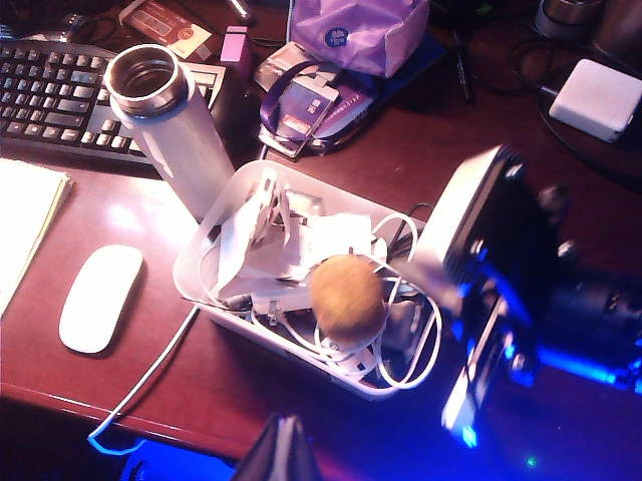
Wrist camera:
What distance is the kiwi seen at x=346, y=299 from the camera at?
a) 7.7 inches b) 14.0 inches
Answer:
b)
Is the steel flask seen at x=165, y=120 more remote from the camera than the translucent box seen at x=201, y=271?
a) No b) Yes
Answer:
a)
How far does the steel flask seen at x=165, y=120 sit from the kiwi seen at x=346, y=299?
a) 7.7 inches b) 3.6 inches
Answer:
a)
How much distance separates the camera from the white mouse seen at x=100, y=299?
a) 18.5 inches b) 8.8 inches
Answer:
a)
Looking at this photo, what's the depth of the spot at x=364, y=281?
a) 30.1 inches b) 14.4 inches c) 20.8 inches
Answer:
b)
What distance separates the spot at x=231, y=39 from the camera?
a) 33.2 inches b) 49.1 inches c) 72.7 inches d) 22.4 inches
Answer:
d)
From where this photo was taken, how far away is the spot at x=325, y=151?
a) 34.6 inches b) 21.3 inches c) 56.2 inches d) 13.1 inches
Answer:
b)
